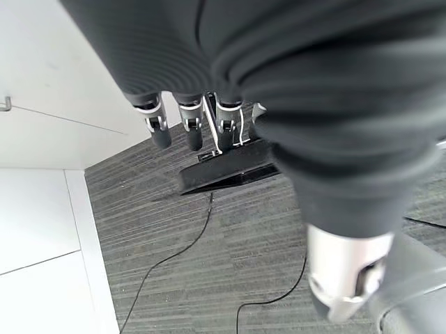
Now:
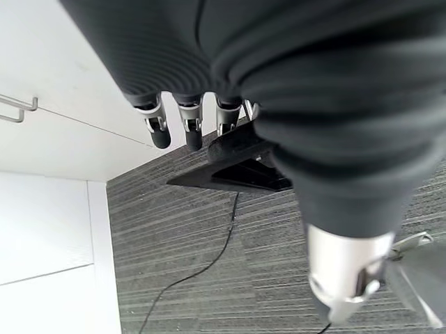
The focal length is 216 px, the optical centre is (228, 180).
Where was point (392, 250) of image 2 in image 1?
hidden
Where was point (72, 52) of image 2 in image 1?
[44, 55]
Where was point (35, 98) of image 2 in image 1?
[8, 97]
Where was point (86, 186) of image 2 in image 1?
[63, 175]
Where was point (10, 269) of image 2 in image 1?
[0, 260]
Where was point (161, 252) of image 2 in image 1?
[146, 235]
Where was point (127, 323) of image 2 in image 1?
[119, 300]
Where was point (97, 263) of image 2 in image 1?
[84, 249]
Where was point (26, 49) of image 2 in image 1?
out of view
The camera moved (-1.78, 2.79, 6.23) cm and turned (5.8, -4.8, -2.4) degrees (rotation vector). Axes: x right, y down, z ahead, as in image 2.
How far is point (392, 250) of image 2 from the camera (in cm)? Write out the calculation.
In image 1: hidden, so can't triangulate
Estimated depth ≈ 51.9 cm
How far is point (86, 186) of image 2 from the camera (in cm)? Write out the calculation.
In image 1: (63, 175)
Lens distortion: small
Without the rotation = (63, 175) rotated by (-5.8, 4.8, 2.4) degrees = (90, 190)
Parallax in x = 90 - 86 = 4 px, too small to triangulate
Estimated depth ≈ 97.8 cm
